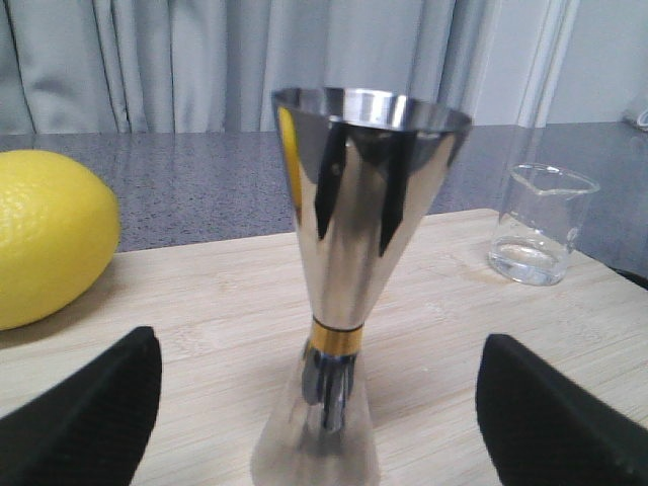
In gripper-forward terms, how far away is the lemon near (59, 213) from the tips? The lemon near (59, 213): 8 cm.
Which horizontal and vertical shift centers the end effector on the lemon near (59, 213)? Shift 10 cm left and 1 cm up.
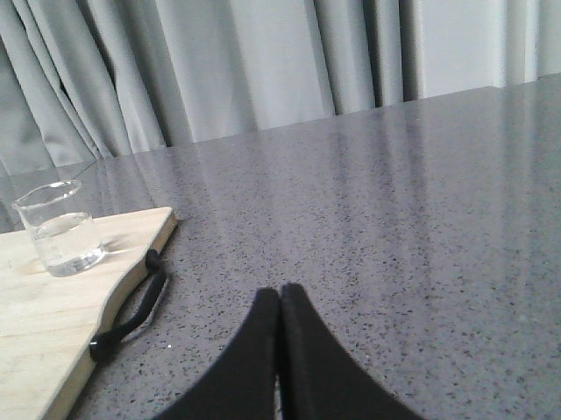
In gripper-forward terms, how far away is the black strap handle near (103, 343) from the tips? The black strap handle near (103, 343): 11 cm.
Which horizontal and vertical shift centers the end effector on the black strap handle near (103, 343)? Shift 10 cm left and 9 cm down.
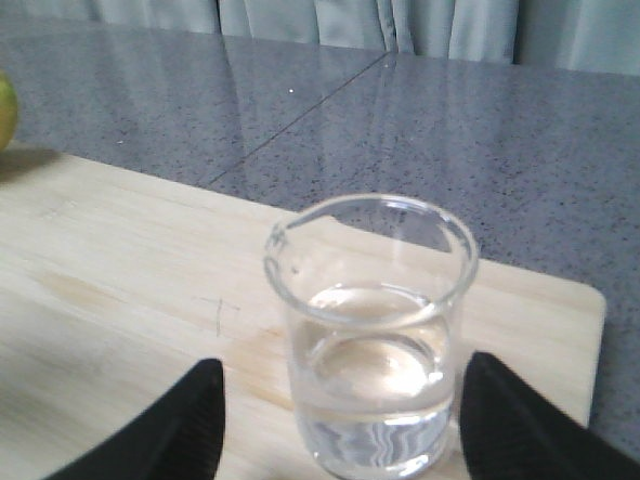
In gripper-forward terms, how far away is the lemon near (8, 96) from the tips? The lemon near (8, 96): 18 cm.
Which horizontal and vertical shift centers the end effector on the lemon near (8, 96)? Shift 17 cm left and 5 cm up.
